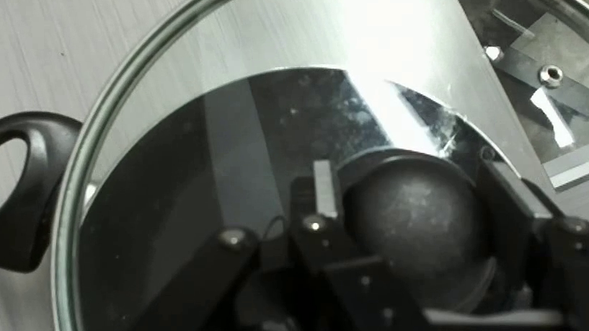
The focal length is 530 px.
> What depth does the camera see point (x=324, y=30) at?
9.0 inches
> I want to know how far the dark knob seen at (x=417, y=215) is from the camera.
6.2 inches
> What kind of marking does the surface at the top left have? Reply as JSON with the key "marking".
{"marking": "fine streaks"}
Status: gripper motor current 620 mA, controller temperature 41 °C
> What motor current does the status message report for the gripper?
620 mA
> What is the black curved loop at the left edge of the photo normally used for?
Holding or lifting the pot
> Let me know the depth of point (x=64, y=255).
8.0 inches
> Depth order question: does point (x=412, y=221) come after point (x=526, y=227) going away from the camera? (yes/no)
yes
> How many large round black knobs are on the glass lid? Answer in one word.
One
